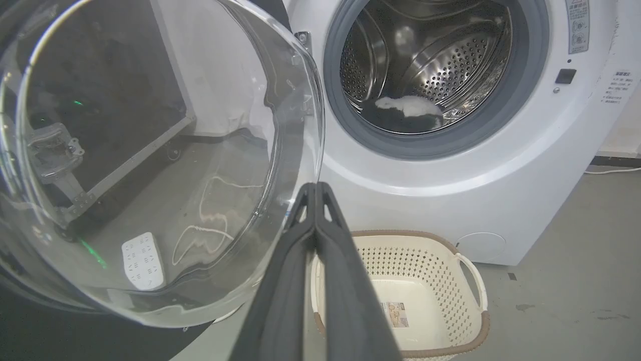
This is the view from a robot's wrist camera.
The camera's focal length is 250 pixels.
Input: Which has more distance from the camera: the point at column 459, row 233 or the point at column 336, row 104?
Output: point at column 459, row 233
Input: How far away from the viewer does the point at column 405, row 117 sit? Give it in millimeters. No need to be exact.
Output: 585
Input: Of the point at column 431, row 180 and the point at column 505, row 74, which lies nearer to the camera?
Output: point at column 505, row 74
